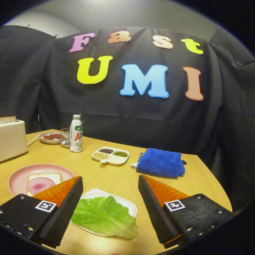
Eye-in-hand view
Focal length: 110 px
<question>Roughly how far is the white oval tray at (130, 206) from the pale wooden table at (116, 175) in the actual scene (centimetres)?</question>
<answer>16.6 centimetres.</answer>
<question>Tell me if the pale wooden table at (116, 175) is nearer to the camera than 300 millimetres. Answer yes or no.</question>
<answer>No.</answer>
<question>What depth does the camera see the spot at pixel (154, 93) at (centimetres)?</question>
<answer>72.0 centimetres.</answer>
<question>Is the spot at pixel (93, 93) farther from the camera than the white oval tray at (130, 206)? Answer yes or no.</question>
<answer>Yes.</answer>
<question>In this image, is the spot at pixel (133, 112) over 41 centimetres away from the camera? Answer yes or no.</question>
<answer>Yes.</answer>
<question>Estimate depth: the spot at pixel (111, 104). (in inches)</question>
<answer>30.7 inches.</answer>
